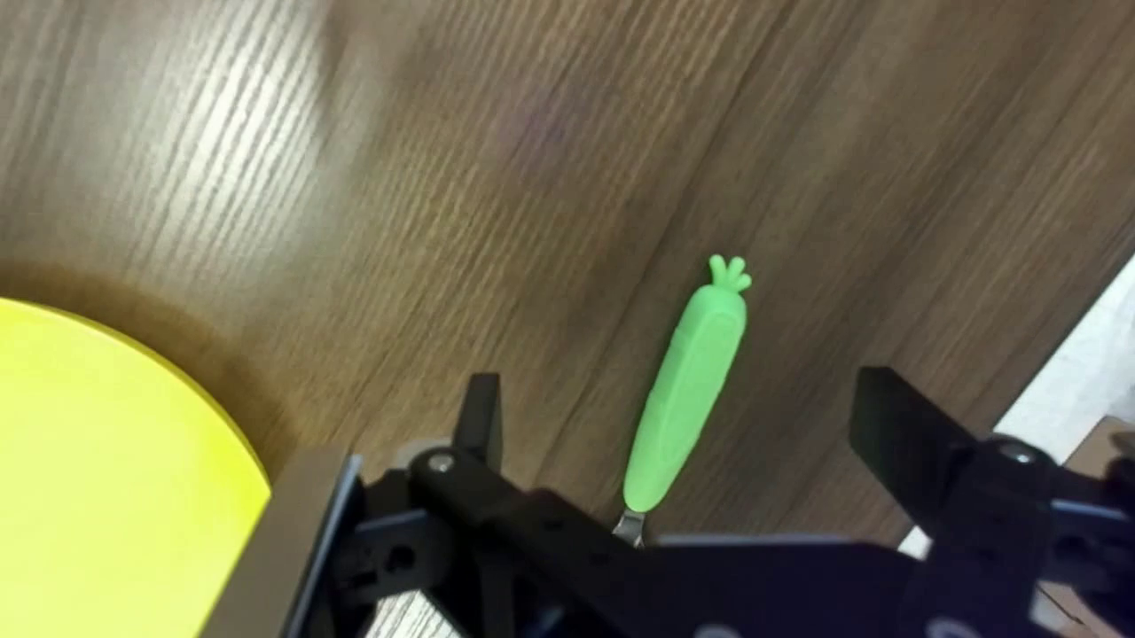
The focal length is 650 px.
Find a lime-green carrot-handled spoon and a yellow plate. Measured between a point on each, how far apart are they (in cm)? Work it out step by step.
Lime-green carrot-handled spoon: at (711, 326), depth ≈ 20.9 cm
Yellow plate: at (131, 475), depth ≈ 22.4 cm
Offset across the image ≈ 20.2 cm
Depth offset = 22.4 - 20.9 = 1.5 cm
Distance = √(offset across the image² + depth offset²) = √(20.2² + 1.5²) = 20.3 cm
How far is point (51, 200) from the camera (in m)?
0.193
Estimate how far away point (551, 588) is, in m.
0.082
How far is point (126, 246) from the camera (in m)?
0.198
